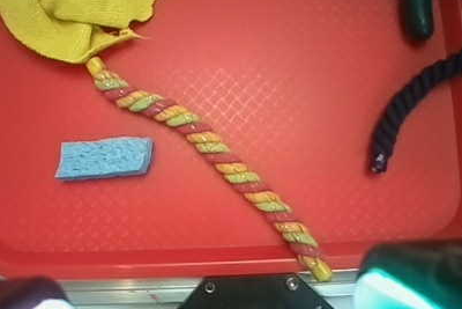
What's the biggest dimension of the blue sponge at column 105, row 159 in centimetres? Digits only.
6.9

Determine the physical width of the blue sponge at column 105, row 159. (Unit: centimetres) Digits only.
2.8

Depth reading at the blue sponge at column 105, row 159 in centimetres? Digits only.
27.1

